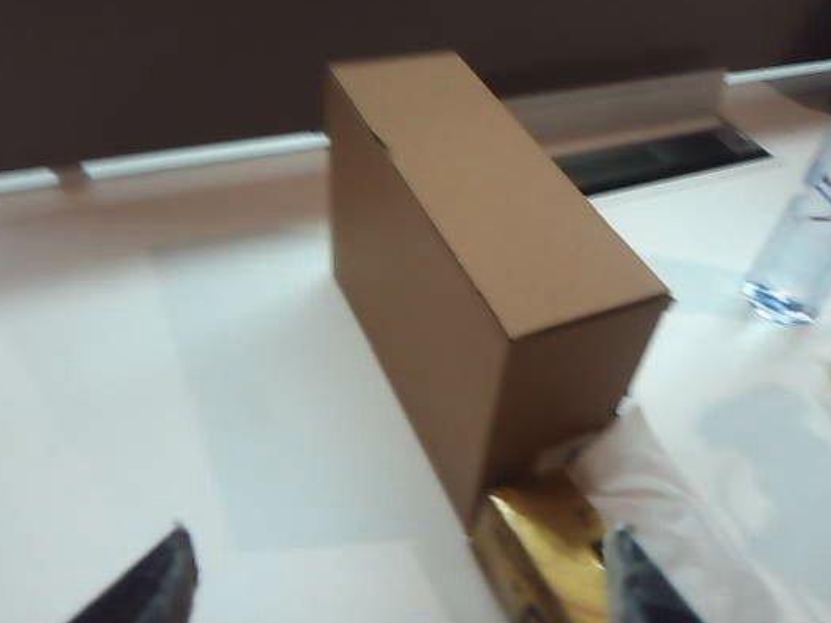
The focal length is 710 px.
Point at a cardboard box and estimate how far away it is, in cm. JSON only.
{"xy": [506, 311], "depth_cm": 31.5}
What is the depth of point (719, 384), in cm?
54.3
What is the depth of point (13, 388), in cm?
44.6
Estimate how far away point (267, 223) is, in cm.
59.4
